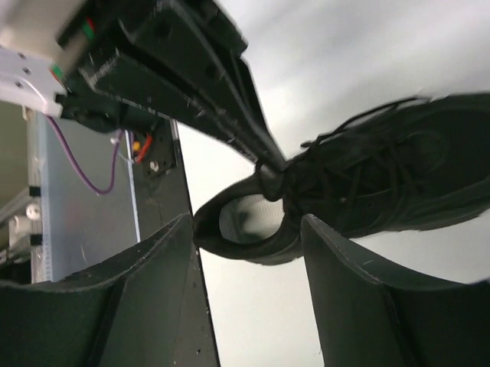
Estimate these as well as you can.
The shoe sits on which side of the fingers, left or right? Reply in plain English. To line up with the shoe, the gripper must shift right.
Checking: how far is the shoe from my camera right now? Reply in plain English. The camera is separated from the shoe by 20.1 cm.
